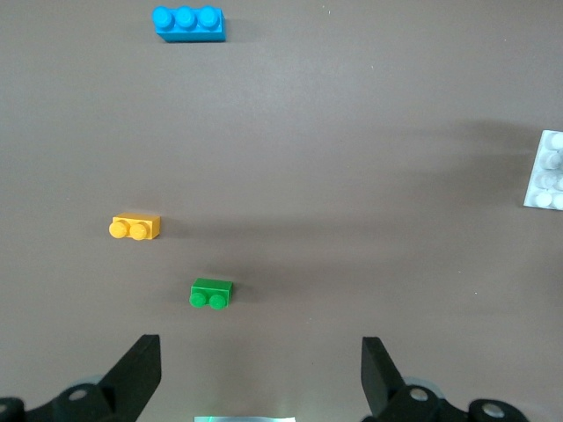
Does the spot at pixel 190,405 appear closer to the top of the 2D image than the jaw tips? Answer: No.
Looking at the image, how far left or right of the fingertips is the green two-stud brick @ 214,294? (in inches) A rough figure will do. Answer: 4 inches to the left.
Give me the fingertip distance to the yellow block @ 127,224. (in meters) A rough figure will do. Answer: 0.44 meters.
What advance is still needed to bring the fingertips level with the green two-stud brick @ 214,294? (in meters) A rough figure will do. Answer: 0.39 meters.
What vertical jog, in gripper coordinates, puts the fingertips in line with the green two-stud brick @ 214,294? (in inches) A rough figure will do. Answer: 4 inches down.
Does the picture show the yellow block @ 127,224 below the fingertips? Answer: No.
